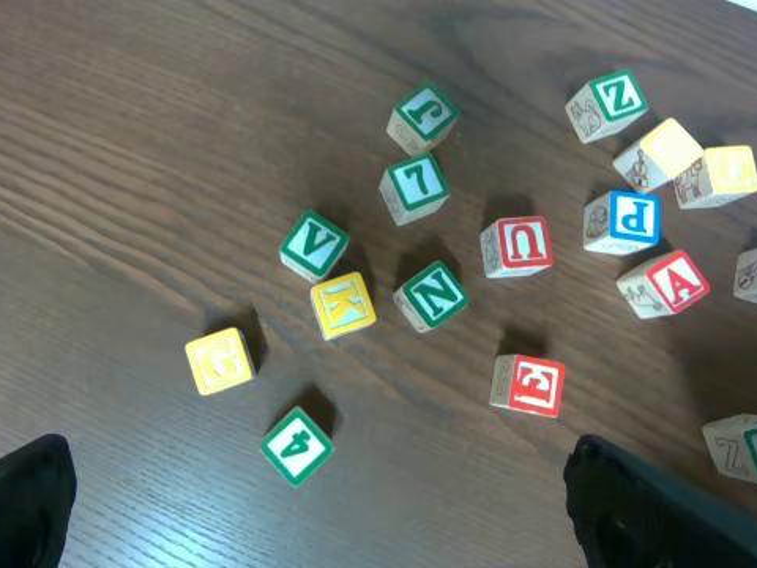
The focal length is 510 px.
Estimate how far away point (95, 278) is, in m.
0.318
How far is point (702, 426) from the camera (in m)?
0.311
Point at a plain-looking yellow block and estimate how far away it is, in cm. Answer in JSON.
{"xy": [215, 352], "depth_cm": 28.2}
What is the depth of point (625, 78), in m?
0.317
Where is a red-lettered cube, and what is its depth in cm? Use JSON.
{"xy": [527, 384], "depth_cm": 28.3}
